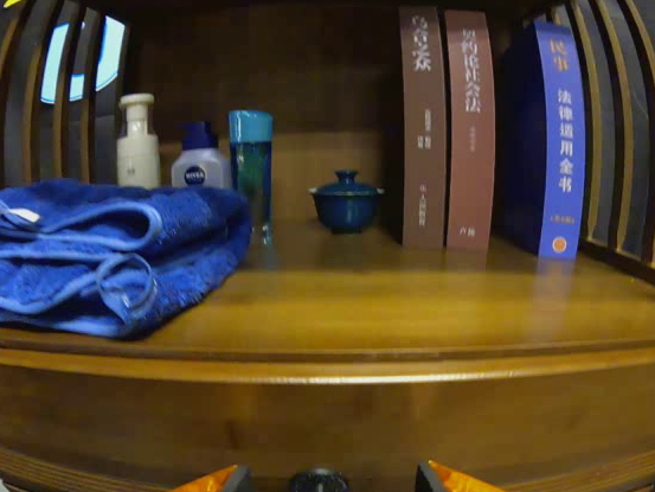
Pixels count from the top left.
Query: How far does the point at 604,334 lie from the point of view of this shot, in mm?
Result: About 146 millimeters.
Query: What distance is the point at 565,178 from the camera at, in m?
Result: About 0.284 meters.
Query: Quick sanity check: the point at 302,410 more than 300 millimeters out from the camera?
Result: No.
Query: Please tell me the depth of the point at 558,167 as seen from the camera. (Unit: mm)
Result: About 283 millimeters.
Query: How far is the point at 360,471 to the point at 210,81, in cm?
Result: About 50.0 centimeters.
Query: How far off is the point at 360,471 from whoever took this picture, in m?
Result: About 0.127 meters.
